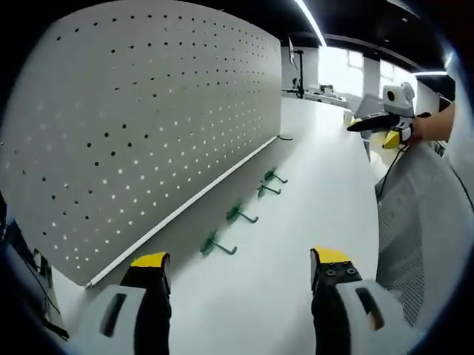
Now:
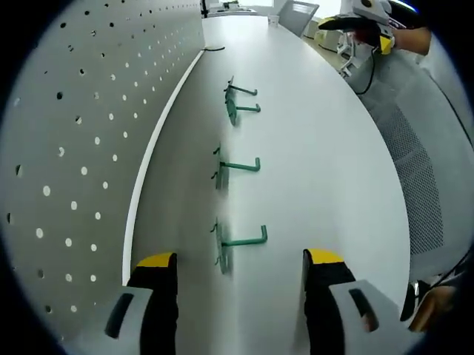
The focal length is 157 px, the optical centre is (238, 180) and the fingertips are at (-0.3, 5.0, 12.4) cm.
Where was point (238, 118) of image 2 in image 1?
[263, 193]
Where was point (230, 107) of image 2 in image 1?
[260, 185]
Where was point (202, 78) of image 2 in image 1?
[259, 161]
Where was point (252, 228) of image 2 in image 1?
[230, 245]
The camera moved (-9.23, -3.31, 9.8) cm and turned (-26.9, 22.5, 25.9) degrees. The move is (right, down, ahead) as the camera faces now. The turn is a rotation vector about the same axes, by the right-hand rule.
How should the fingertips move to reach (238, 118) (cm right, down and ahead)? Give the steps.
Same point in image 1: (263, 193)
Lens distortion: small
Corrected for the turn = (263, 193) rotated by (26.9, -22.5, -25.9) degrees = (186, 119)
Disparity in x = 186 - 238 = -52 px
Pixels from centre = 186 - 238 = -52 px
Depth = (focal length * move right - pixels from centre * move ahead) / disparity = (157 * (-9.23) - (-52) * 9.8) / (-52) = (-1449.11 - (-509.6)) / (-52) = -939.51 / (-52) = 18.1 cm
Right of the camera ≈ -0.1 cm
Down from the camera ≈ -7.6 cm
Offset = (right, down, depth) - fingertips = (-0.1, -7.6, 18.1) - (-0.3, 5.0, 12.4) = (0.2, -12.6, 5.7) cm
Between the fingers? no
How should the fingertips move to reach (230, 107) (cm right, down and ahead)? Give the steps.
Same point in image 1: (260, 185)
Lens distortion: small
Corrected for the turn = (260, 185) rotated by (26.9, -22.5, -25.9) degrees = (179, 111)
Disparity in x = 179 - 230 = -51 px
Pixels from centre = 179 - 238 = -59 px
Depth = (focal length * move right - pixels from centre * move ahead) / disparity = (157 * (-9.23) - (-59) * 9.8) / (-51) = (-1449.11 - (-578.2)) / (-51) = -870.91 / (-51) = 17.1 cm
Right of the camera ≈ -1.0 cm
Down from the camera ≈ -8.6 cm
Offset = (right, down, depth) - fingertips = (-1.0, -8.6, 17.1) - (-0.3, 5.0, 12.4) = (-0.7, -13.6, 4.7) cm
Between the fingers? no
